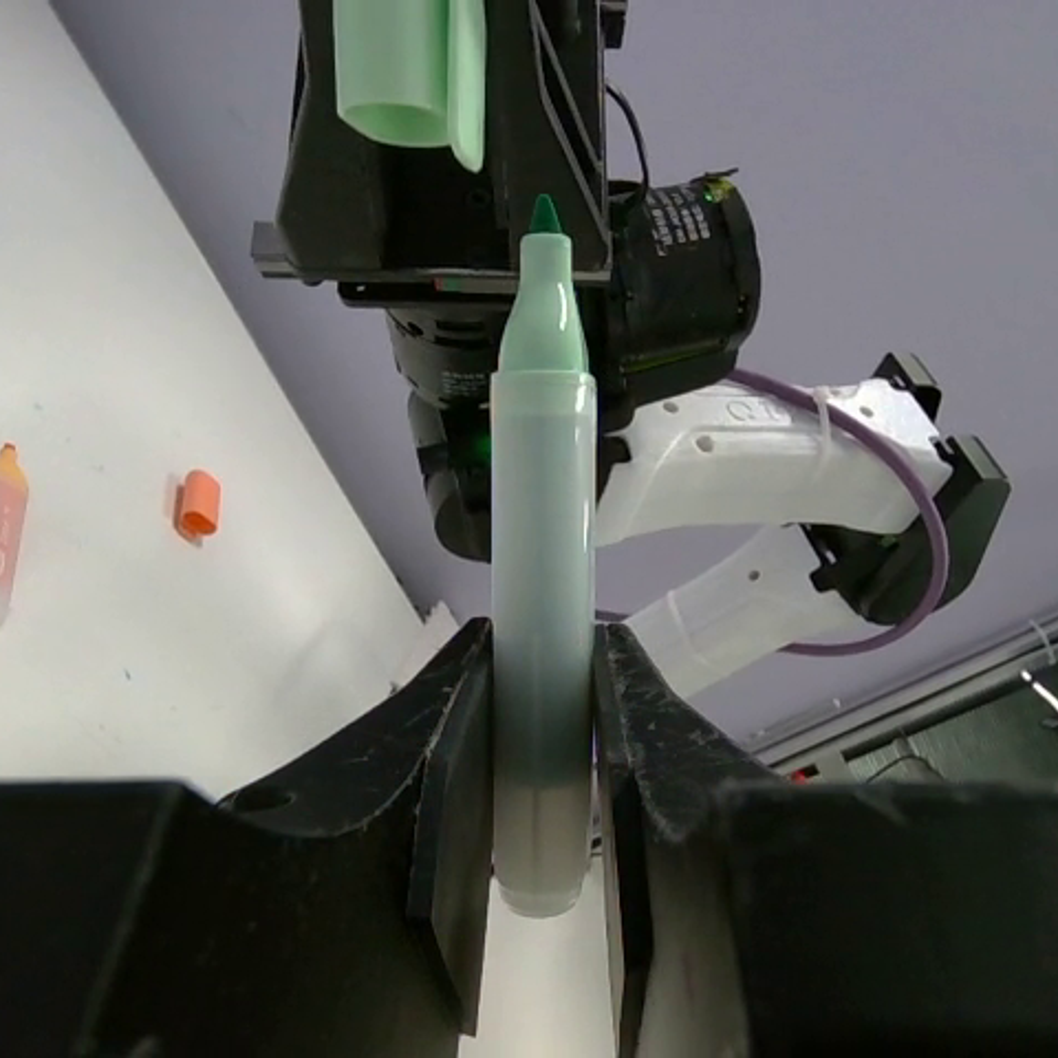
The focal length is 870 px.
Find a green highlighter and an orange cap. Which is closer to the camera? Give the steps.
Green highlighter: pixel (411, 56), depth ≈ 11.1 cm
Orange cap: pixel (201, 497), depth ≈ 52.8 cm
Compare the depths: 11.1 < 52.8
Answer: green highlighter
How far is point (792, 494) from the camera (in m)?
0.392
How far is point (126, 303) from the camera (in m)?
0.578
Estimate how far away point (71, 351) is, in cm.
49.8
